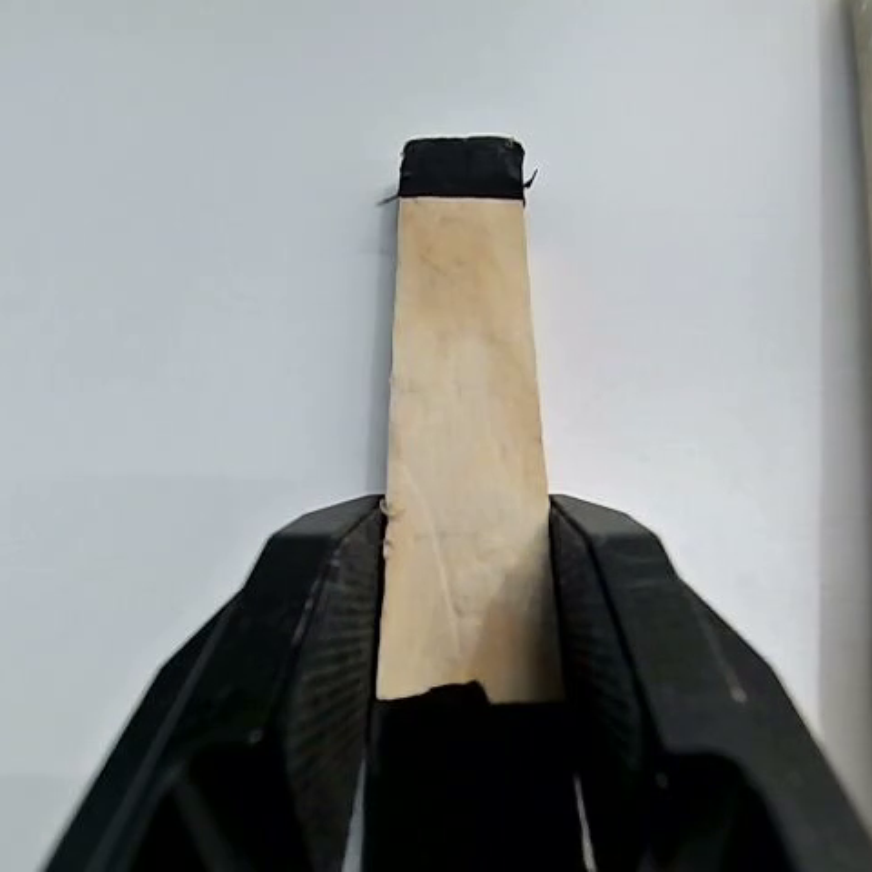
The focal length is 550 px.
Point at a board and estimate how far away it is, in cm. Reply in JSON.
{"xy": [469, 609], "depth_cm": 8.3}
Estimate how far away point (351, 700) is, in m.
0.071
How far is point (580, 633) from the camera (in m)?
0.072
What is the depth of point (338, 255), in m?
0.124
